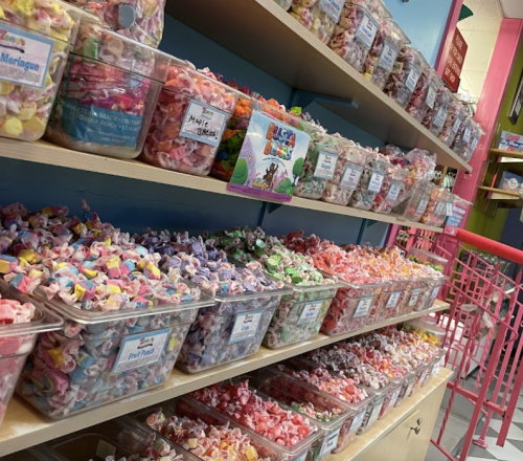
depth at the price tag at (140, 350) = 113.5 cm
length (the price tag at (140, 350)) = 9.0 cm
